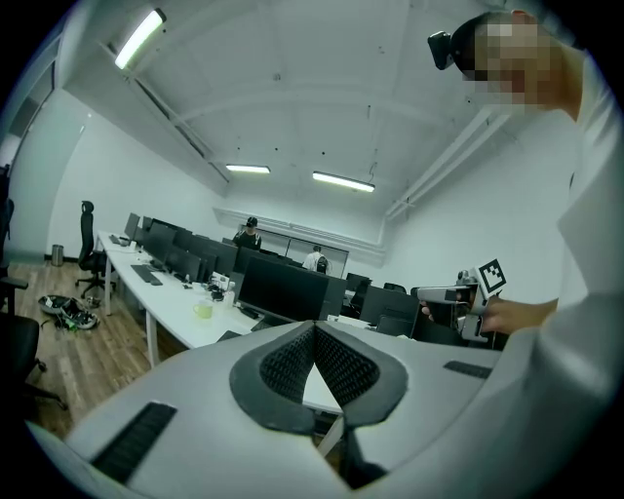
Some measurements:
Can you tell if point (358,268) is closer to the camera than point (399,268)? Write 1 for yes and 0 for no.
0
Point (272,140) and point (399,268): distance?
roughly 384 cm
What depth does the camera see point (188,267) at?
roughly 116 cm
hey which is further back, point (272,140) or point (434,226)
point (272,140)
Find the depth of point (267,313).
roughly 85 cm
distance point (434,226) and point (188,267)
roughly 333 cm
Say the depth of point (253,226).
roughly 231 cm
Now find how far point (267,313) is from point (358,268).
roughly 344 cm
